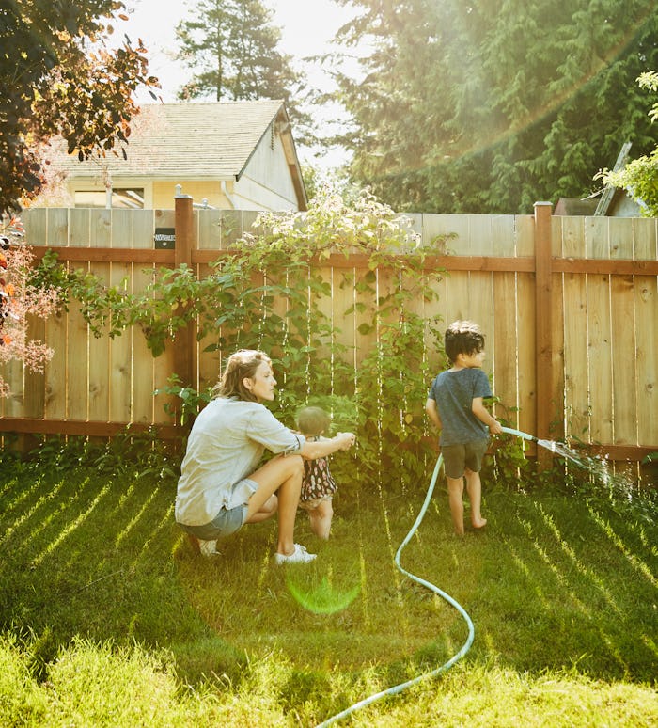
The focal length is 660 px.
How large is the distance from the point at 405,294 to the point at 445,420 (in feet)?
3.85

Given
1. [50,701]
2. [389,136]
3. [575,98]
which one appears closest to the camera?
[50,701]

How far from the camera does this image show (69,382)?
525 centimetres

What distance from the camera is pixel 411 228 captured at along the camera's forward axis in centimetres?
494

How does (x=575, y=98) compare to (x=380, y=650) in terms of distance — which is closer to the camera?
(x=380, y=650)

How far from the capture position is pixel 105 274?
5.19 meters

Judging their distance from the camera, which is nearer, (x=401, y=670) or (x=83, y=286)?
(x=401, y=670)

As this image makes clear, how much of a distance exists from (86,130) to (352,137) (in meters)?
19.6

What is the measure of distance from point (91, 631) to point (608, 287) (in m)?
4.21

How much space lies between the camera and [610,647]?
98.0 inches

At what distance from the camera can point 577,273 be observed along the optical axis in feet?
16.2

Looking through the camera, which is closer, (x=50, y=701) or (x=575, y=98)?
(x=50, y=701)

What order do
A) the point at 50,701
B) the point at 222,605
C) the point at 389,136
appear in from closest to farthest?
the point at 50,701 < the point at 222,605 < the point at 389,136

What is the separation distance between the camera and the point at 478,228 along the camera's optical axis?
4.96 meters

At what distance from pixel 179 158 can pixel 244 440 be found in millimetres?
13511

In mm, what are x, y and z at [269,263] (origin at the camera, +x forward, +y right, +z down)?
(4758, -432, -725)

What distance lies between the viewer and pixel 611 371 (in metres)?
4.97

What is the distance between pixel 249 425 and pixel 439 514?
166cm

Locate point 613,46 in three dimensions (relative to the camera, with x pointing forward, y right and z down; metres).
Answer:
(15.84, 6.85, -7.65)

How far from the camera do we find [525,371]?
197 inches

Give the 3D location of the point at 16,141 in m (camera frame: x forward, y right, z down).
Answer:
(2.91, -1.39, -0.99)

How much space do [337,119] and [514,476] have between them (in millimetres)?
20005

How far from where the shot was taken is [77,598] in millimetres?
2889
